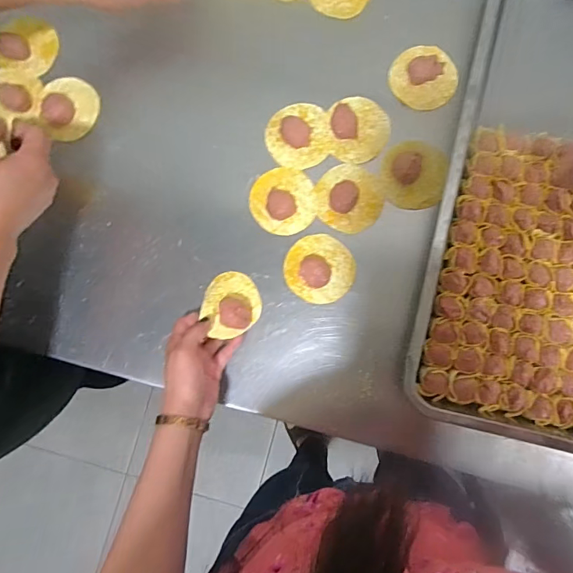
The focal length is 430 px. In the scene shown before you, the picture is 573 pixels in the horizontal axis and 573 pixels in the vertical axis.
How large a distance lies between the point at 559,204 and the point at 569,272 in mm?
77

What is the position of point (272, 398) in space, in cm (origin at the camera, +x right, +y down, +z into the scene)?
(-1.3, 13.2, 51.0)

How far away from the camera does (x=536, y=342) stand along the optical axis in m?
0.436

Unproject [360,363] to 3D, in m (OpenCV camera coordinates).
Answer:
(0.090, 0.090, 0.496)

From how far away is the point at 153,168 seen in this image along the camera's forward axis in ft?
1.864

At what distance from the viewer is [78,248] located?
1.861 ft

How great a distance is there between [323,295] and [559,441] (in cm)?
29.9

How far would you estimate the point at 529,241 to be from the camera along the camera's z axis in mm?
450

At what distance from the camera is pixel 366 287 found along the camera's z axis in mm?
505

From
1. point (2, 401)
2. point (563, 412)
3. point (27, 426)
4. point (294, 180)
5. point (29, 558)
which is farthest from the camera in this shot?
point (29, 558)

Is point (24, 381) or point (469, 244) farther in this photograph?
point (24, 381)

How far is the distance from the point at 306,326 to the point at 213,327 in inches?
4.20

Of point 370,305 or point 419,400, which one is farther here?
point 370,305

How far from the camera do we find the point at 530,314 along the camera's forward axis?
1.454 ft

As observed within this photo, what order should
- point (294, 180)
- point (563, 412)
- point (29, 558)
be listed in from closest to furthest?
point (563, 412) → point (294, 180) → point (29, 558)

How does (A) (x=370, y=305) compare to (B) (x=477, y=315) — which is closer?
(B) (x=477, y=315)

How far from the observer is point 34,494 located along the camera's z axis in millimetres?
1494

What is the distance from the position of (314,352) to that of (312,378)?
0.032 metres

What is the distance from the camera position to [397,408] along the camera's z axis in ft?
1.580

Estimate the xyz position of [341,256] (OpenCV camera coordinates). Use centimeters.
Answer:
(7.0, -3.6, 51.3)

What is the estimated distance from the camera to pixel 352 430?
48.6 cm

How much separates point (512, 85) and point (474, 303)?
1.633 ft

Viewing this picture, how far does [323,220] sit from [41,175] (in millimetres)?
296
